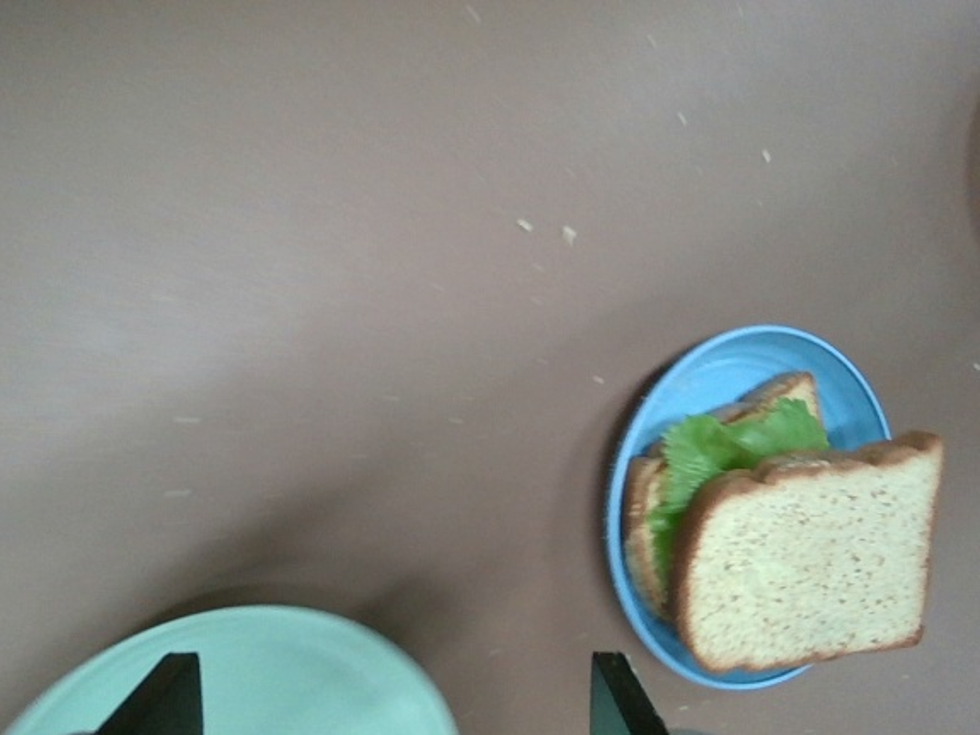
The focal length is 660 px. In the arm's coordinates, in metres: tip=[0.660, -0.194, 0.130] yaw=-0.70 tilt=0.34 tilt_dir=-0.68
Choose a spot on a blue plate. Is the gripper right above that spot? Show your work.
Blue plate: pixel (735, 362)
Spot straight below the gripper: (311, 530)
Gap right in the image ≈ 0.238 m
Gap up in the image ≈ 0.072 m
Image right, in the arm's axes = (cos(yaw), sin(yaw)) = (cos(-0.70), sin(-0.70)) = (0.765, -0.644)
Image up, in the arm's axes = (-sin(yaw), cos(yaw)) = (0.644, 0.765)
Move = gap right × image right + gap up × image up = 0.238 × (0.765, -0.644) + 0.072 × (0.644, 0.765) = (0.228, -0.098) m
New position = tip + move = (0.660, -0.194) + (0.228, -0.098) = (0.888, -0.292) m
Length of the move = √(0.228² + (-0.098)²) = 0.248 m
Lined up (within 0.02 m)? 0.248 ≥ 0.02, so no
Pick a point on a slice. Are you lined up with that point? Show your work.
Slice: pixel (803, 549)
Spot straight below the gripper: (311, 530)
Gap right in the image ≈ 0.228 m
Gap up in the image ≈ -0.020 m
Image right, in the arm's axes = (cos(yaw), sin(yaw)) = (cos(-0.70), sin(-0.70)) = (0.765, -0.644)
Image up, in the arm's axes = (-sin(yaw), cos(yaw)) = (0.644, 0.765)
Move = gap right × image right + gap up × image up = 0.228 × (0.765, -0.644) + (-0.020) × (0.644, 0.765) = (0.162, -0.162) m
New position = tip + move = (0.660, -0.194) + (0.162, -0.162) = (0.822, -0.356) m
Length of the move = √(0.162² + (-0.162)²) = 0.229 m
Lined up (within 0.02 m)? 0.229 ≥ 0.02, so no
